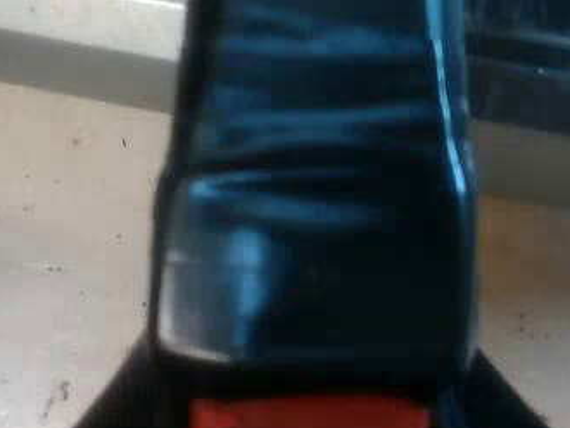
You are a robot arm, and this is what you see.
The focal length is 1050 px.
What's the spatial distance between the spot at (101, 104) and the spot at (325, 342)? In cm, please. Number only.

17

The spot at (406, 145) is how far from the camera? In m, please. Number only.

0.09

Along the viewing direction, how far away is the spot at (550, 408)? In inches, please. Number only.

9

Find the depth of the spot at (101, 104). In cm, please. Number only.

24

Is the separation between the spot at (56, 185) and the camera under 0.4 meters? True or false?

true

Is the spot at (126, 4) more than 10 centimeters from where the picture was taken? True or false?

true

